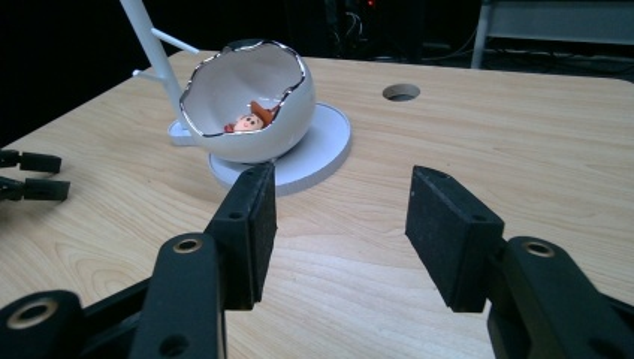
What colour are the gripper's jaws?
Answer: The gripper's jaws are black.
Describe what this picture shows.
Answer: A robot gripper is open over a light wood-patterned table, where a white bowl shaped like a broken eggshell holds a small figurine and sits on a round base beside a pale stand with pegs.
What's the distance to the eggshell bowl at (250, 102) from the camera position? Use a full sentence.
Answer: The depth of the eggshell bowl at (250, 102) is 0.358m.
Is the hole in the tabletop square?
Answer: No, the hole in the tabletop is round.
